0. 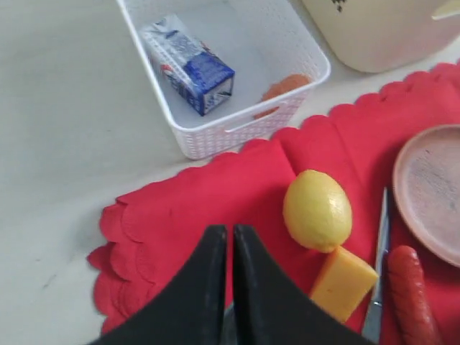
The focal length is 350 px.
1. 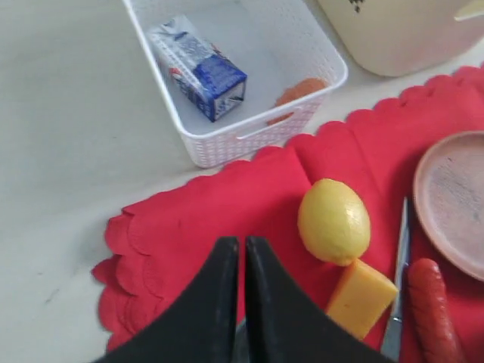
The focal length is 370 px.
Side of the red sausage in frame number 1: right.
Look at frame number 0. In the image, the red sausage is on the right.
